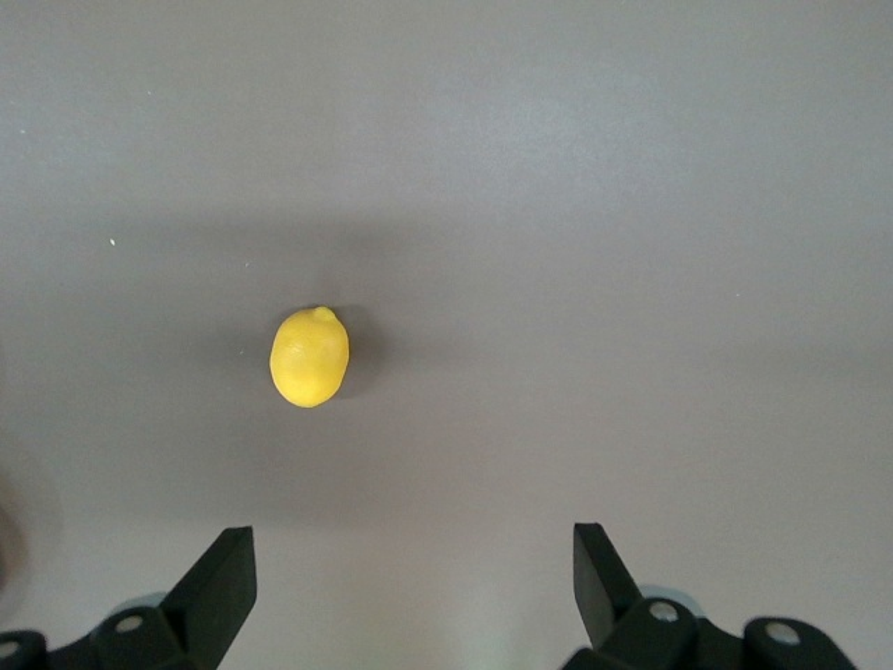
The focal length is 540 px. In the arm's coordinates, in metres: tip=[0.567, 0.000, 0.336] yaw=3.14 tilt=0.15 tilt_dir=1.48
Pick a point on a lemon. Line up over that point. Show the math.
Lemon: at (311, 352)
Going straight down, the gripper lands at: (439, 303)
Gap right in the image ≈ -0.104 m
Gap up in the image ≈ -0.028 m
Image right, in the arm's axes = (cos(yaw), sin(yaw)) = (cos(3.14), sin(3.14)) = (-1.000, 0.002)
Image up, in the arm's axes = (-sin(yaw), cos(yaw)) = (-0.002, -1.000)
Move = gap right × image right + gap up × image up = -0.104 × (-1.000, 0.002) + (-0.028) × (-0.002, -1.000) = (0.104, 0.028) m
Target = tip + move = (0.567, 0.000) + (0.104, 0.028) = (0.671, 0.028) m
Distance to move = √(0.104² + 0.028²) = 0.108 m
Lined up before the move (within 0.02 m)? 0.108 ≥ 0.02, so no
